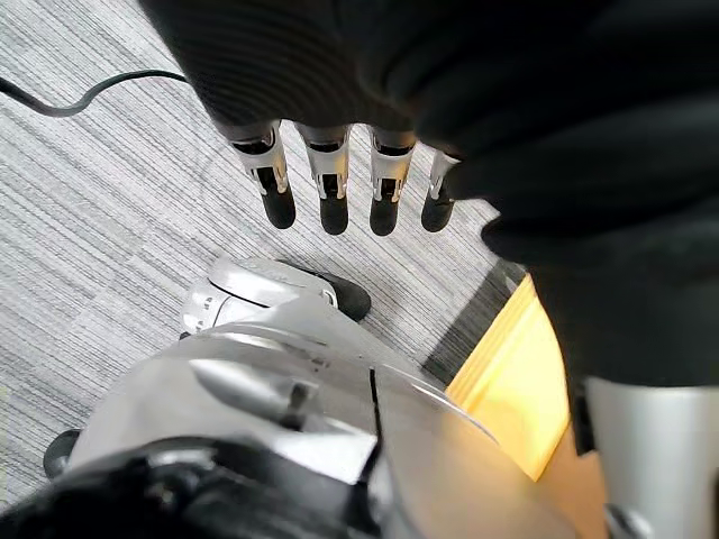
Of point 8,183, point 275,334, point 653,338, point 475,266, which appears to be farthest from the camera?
point 475,266

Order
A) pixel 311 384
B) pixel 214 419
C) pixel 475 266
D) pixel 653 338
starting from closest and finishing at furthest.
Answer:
pixel 653 338 → pixel 214 419 → pixel 311 384 → pixel 475 266

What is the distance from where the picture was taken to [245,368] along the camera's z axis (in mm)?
98

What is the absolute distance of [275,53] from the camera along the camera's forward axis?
67mm

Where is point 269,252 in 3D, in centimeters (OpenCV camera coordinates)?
(-16.4, -4.7, 55.9)

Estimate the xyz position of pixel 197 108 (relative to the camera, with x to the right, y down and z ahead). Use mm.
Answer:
(-263, -264, 522)

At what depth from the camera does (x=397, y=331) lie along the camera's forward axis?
621 millimetres

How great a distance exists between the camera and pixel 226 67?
73mm

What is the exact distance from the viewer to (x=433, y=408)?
141 millimetres

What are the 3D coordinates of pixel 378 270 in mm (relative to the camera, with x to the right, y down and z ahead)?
(17, -19, 608)

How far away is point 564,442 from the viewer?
1.414 ft

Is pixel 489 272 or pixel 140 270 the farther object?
pixel 489 272

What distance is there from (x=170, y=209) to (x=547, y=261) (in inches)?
22.62

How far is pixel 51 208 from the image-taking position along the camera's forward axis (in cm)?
47.2

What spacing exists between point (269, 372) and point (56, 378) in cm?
57.6

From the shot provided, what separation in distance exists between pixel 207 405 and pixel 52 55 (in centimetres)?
65.9

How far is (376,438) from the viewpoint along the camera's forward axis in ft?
0.300

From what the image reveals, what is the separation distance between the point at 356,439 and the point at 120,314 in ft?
1.814

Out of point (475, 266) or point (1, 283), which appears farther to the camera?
point (475, 266)

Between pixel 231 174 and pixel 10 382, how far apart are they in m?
0.423

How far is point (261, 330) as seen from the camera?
0.494 feet

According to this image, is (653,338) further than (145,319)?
No

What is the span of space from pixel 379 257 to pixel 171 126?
0.381 meters
